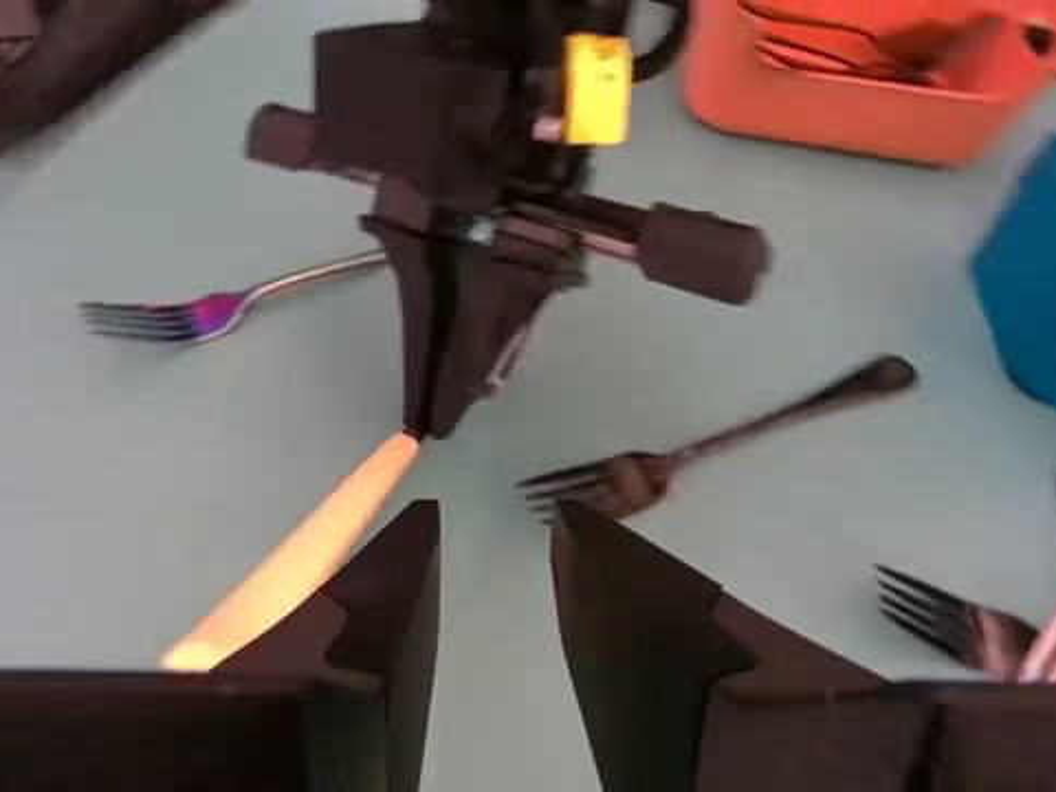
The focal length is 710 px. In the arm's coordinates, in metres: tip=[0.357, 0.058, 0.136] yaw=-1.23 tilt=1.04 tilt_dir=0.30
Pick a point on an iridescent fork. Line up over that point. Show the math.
Iridescent fork: at (196, 320)
Where the gripper would land: (430, 760)
Offset right in the picture ≈ -0.105 m
Offset up in the picture ≈ 0.175 m
Picture right, in the arm's axes = (cos(yaw), sin(yaw)) = (cos(-1.23), sin(-1.23)) = (0.334, -0.942)
Picture up, in the arm's axes = (-sin(yaw), cos(yaw)) = (0.942, 0.334)
Move = offset right × picture right + offset up × picture up = -0.105 × (0.334, -0.942) + 0.175 × (0.942, 0.334) = (0.130, 0.157) m
Goal = tip + move = (0.357, 0.058) + (0.130, 0.157) = (0.487, 0.215) m
Distance to move = √(0.130² + 0.157²) = 0.204 m
Lined up before the move (within 0.02 m)? 0.204 ≥ 0.02, so no
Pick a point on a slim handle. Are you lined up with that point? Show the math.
Slim handle: at (887, 375)
Where the gripper would land: (430, 760)
Offset right in the picture ≈ 0.209 m
Offset up in the picture ≈ 0.161 m
Picture right, in the arm's axes = (cos(yaw), sin(yaw)) = (cos(-1.23), sin(-1.23)) = (0.334, -0.942)
Picture up, in the arm's axes = (-sin(yaw), cos(yaw)) = (0.942, 0.334)
Move = offset right × picture right + offset up × picture up = 0.209 × (0.334, -0.942) + 0.161 × (0.942, 0.334) = (0.221, -0.143) m
Goal = tip + move = (0.357, 0.058) + (0.221, -0.143) = (0.578, -0.085) m
Distance to move = √(0.221² + (-0.143)²) = 0.263 m
Lined up (within 0.02 m)? 0.263 ≥ 0.02, so no
